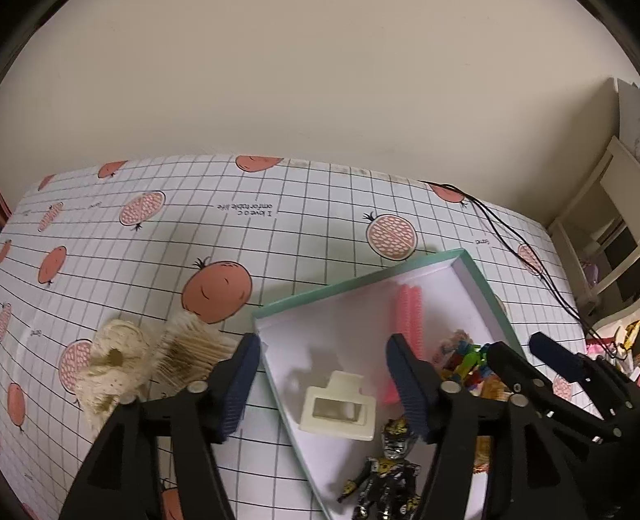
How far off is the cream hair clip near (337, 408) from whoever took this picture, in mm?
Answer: 155 mm
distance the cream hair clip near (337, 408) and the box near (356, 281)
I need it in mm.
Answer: 105 mm
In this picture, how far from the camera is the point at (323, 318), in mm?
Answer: 213 mm
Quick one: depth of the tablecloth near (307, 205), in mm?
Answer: 293 mm
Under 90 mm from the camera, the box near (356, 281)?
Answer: no
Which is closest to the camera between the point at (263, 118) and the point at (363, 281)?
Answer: the point at (363, 281)
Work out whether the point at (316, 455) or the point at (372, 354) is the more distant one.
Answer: the point at (372, 354)
